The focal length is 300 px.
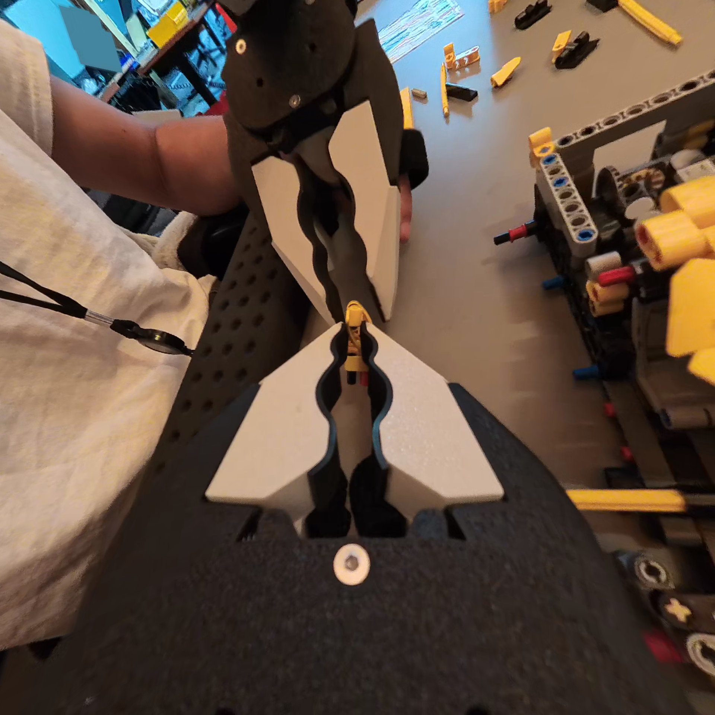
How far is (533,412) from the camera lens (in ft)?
0.429

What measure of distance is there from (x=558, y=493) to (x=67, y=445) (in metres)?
0.281

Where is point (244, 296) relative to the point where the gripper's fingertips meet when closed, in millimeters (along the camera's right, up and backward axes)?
(-90, 33, -89)

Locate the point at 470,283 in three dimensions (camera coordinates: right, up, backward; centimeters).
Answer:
(6.5, 4.3, -17.4)

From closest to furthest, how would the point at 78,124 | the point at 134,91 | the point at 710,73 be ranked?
the point at 710,73, the point at 78,124, the point at 134,91

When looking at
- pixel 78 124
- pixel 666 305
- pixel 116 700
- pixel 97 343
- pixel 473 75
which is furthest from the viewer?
pixel 78 124

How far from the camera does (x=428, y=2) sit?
0.372 metres

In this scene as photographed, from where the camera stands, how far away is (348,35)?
13.5 cm

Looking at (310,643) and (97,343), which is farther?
(97,343)

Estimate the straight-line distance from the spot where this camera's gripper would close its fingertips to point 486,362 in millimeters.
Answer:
68

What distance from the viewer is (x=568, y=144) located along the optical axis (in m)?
0.132

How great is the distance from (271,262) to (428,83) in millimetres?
239

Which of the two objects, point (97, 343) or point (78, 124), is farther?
point (78, 124)

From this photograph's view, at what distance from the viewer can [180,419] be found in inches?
8.29

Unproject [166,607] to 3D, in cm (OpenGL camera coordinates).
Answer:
(-2.9, -3.7, -4.5)

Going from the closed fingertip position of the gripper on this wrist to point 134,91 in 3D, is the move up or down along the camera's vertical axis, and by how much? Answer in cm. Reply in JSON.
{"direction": "up", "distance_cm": 295.3}

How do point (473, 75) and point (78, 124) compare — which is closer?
point (473, 75)

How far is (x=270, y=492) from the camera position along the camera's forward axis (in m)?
0.064

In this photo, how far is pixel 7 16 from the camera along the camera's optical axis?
363.6 cm

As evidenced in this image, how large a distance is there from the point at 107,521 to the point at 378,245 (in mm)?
255

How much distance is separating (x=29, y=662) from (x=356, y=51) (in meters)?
0.456

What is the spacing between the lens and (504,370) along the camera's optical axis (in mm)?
144

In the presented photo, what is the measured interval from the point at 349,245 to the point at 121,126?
303mm

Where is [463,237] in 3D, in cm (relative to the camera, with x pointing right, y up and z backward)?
(6.7, 7.6, -19.0)

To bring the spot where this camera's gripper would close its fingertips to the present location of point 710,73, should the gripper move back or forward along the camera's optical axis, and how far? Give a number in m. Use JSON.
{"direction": "back", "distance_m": 0.038}

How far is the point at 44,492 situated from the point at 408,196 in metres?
0.286

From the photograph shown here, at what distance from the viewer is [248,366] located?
0.201 metres
